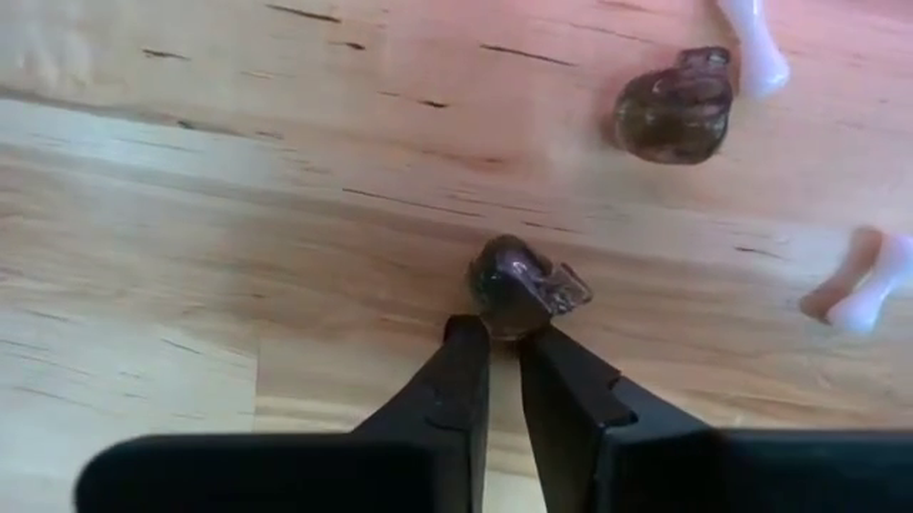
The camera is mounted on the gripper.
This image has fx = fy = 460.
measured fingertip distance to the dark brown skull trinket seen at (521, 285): 0.6 inches
